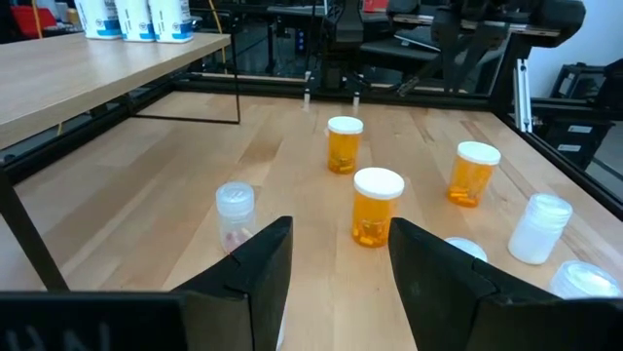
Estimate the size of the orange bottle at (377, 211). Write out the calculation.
Physical span: about 7.7 cm
Edge pixels: (376, 247), (379, 168)
Span in the image = sqrt((379 - 376)^2 + (247 - 168)^2) = 79 px
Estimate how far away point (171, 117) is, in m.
0.574
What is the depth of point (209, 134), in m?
0.525
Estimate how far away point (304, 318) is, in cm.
23.9
